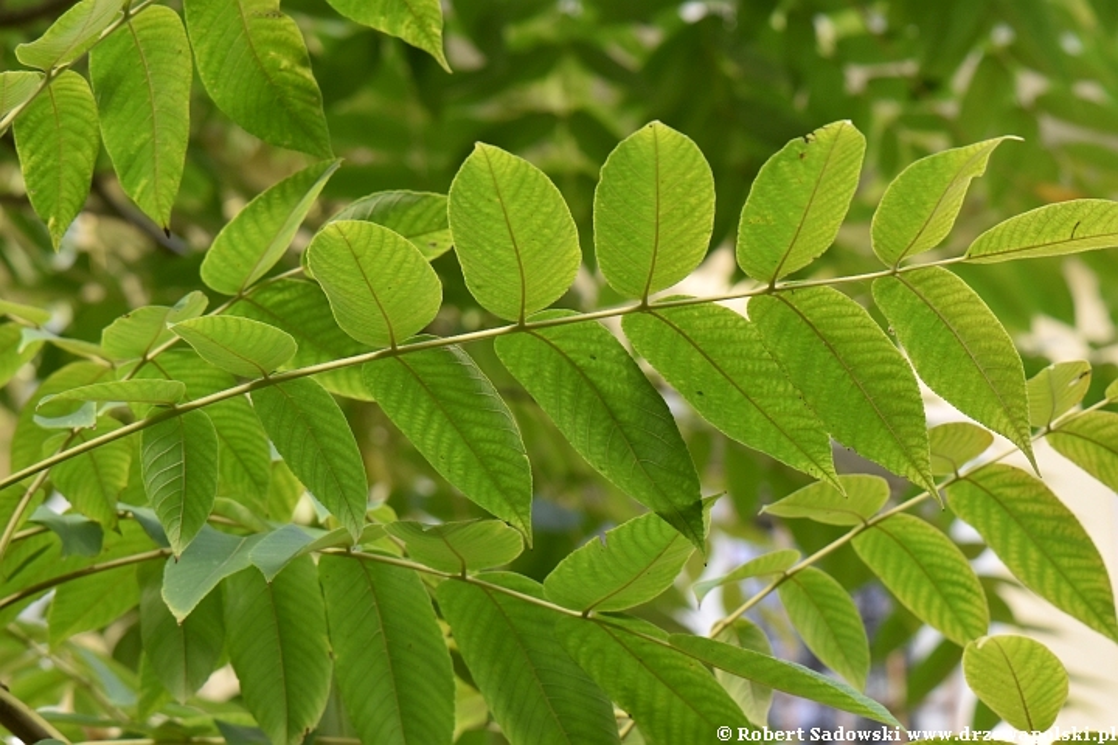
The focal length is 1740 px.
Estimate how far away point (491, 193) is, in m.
0.575
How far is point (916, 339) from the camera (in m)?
0.610
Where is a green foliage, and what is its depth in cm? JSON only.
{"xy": [652, 211], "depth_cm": 58.7}
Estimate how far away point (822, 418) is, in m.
0.607
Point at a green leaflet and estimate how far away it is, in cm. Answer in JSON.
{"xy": [607, 416], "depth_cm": 60.3}
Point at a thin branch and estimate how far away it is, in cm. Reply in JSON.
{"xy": [878, 520], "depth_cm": 72.4}
